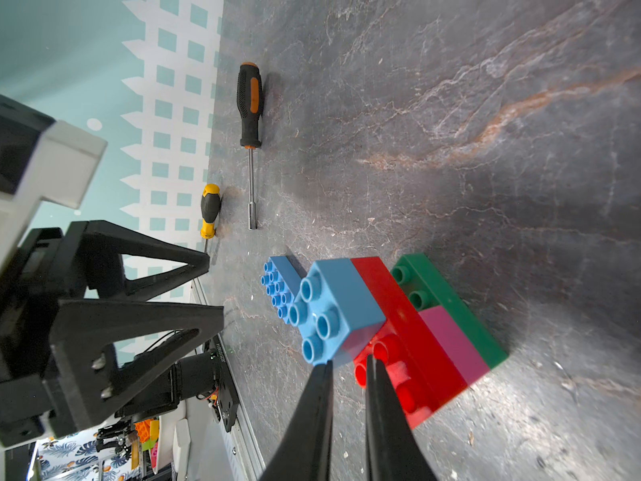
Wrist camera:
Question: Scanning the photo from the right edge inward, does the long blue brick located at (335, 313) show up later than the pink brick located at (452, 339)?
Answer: yes

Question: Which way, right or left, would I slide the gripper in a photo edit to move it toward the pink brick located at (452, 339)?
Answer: right

